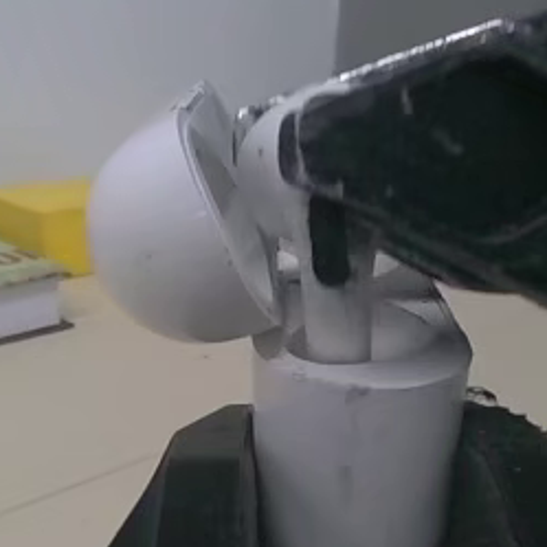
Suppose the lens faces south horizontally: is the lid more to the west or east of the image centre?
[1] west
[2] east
2
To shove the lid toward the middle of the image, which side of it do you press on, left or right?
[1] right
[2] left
2
